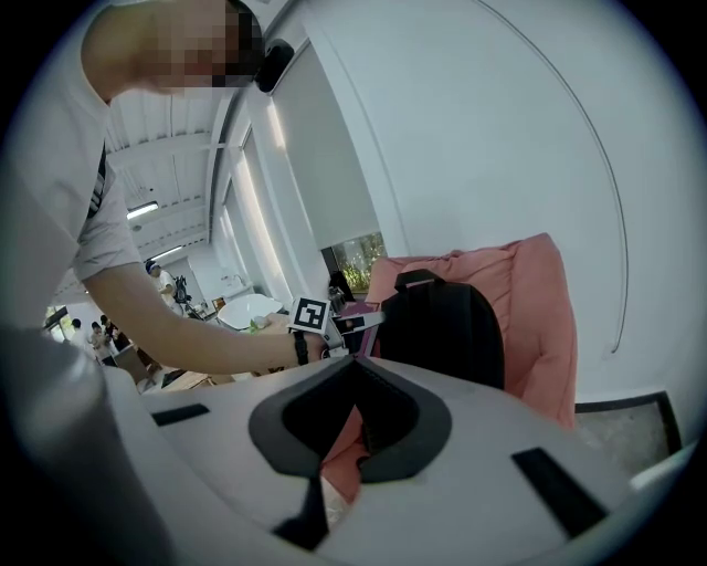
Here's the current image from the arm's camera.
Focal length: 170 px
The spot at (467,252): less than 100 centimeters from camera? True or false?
True

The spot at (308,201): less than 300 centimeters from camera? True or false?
True

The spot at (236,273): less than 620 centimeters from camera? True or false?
True

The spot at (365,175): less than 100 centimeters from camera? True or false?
True

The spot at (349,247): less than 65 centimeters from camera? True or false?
False

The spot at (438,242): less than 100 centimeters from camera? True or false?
True

